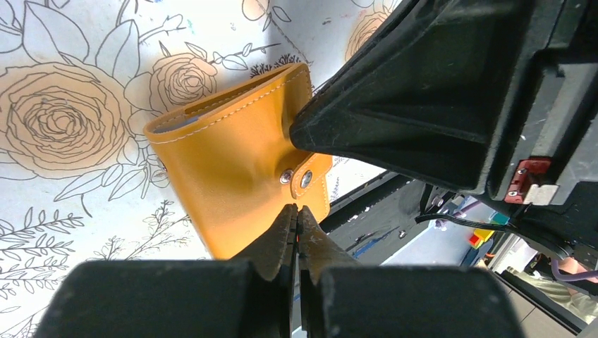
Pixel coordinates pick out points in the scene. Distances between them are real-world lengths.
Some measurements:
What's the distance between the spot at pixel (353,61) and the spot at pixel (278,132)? around 1.8 in
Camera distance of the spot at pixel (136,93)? around 4.3 in
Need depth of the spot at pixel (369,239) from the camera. around 12.0 in
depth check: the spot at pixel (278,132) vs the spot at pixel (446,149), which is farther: the spot at pixel (278,132)
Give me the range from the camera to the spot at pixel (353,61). around 4.6 in
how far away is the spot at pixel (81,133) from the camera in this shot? around 4.1 in
